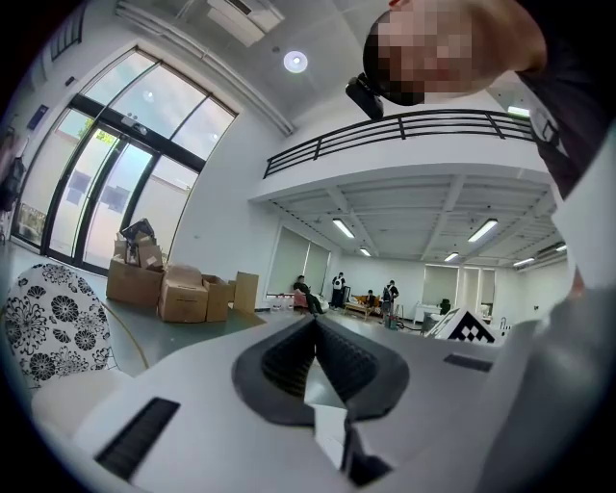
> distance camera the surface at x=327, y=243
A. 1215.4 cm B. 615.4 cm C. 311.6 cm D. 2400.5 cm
B.
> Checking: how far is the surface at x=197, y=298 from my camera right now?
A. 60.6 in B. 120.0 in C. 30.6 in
A.
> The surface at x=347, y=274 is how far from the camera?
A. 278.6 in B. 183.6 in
A.
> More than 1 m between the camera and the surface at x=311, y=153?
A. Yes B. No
A.
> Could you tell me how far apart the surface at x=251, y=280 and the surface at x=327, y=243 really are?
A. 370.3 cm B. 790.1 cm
A.
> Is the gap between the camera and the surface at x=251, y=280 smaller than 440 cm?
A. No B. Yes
B.
